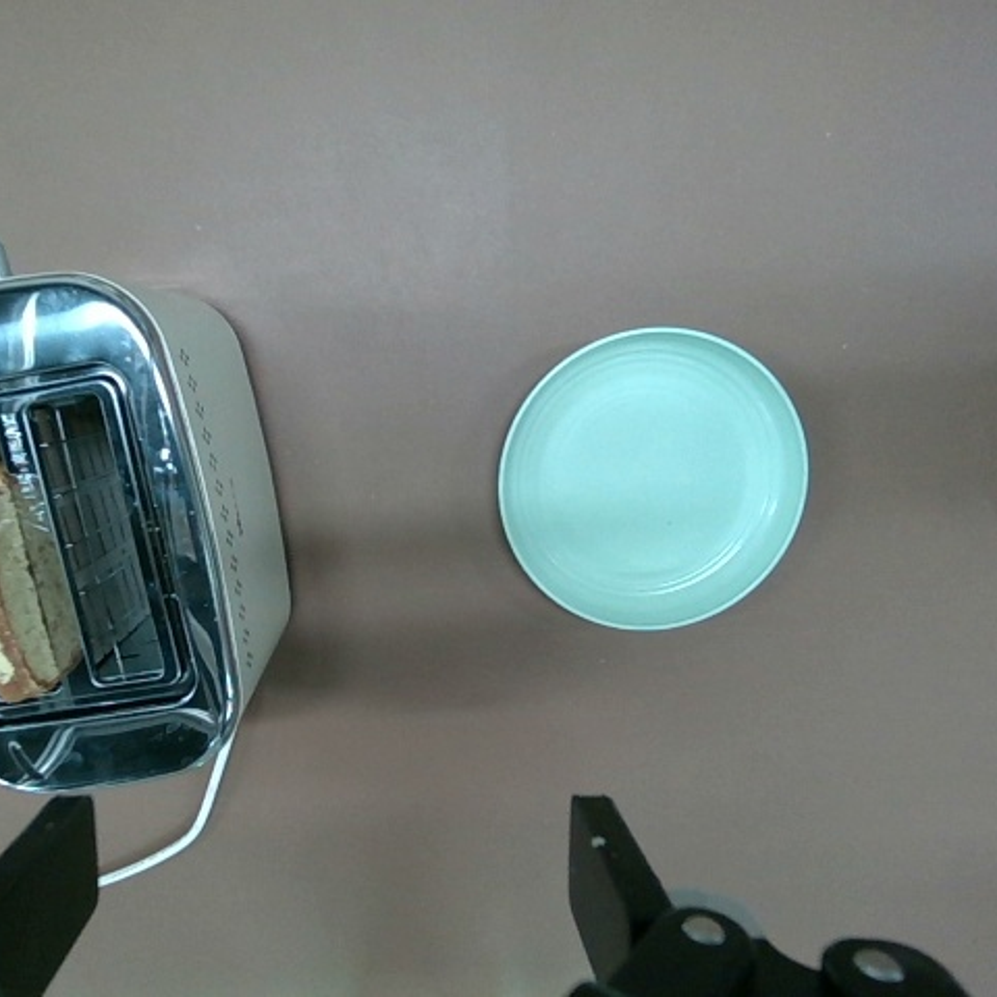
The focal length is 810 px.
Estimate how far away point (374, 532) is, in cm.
55.4
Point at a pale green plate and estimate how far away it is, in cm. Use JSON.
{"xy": [655, 462], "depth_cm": 53.3}
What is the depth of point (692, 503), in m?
0.537
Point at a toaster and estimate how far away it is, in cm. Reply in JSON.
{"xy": [82, 383], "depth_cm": 35.9}
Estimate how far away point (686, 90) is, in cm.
49.1
